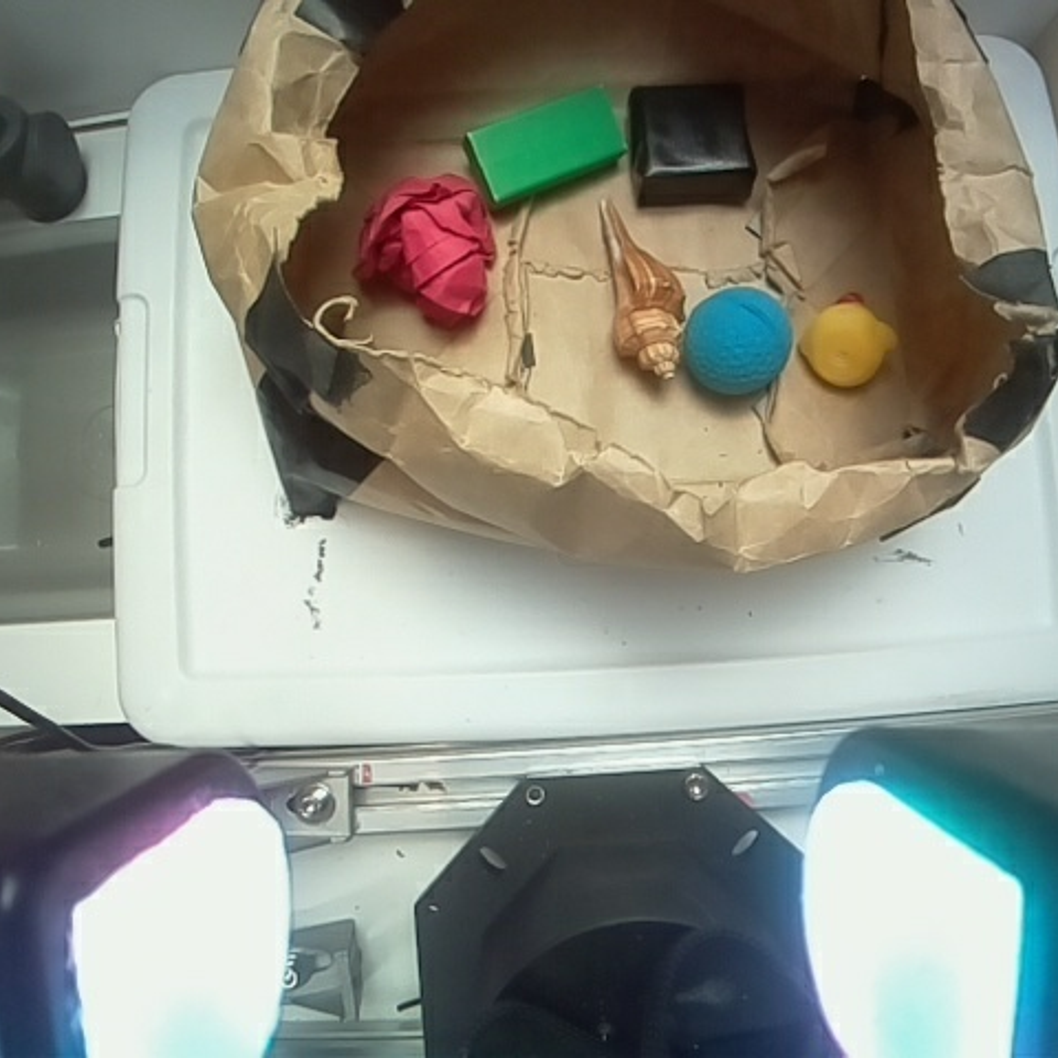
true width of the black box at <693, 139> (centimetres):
5
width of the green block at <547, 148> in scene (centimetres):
3
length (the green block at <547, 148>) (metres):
0.06
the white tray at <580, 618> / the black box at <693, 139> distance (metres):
0.20
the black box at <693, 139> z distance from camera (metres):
0.28
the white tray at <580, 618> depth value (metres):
0.29
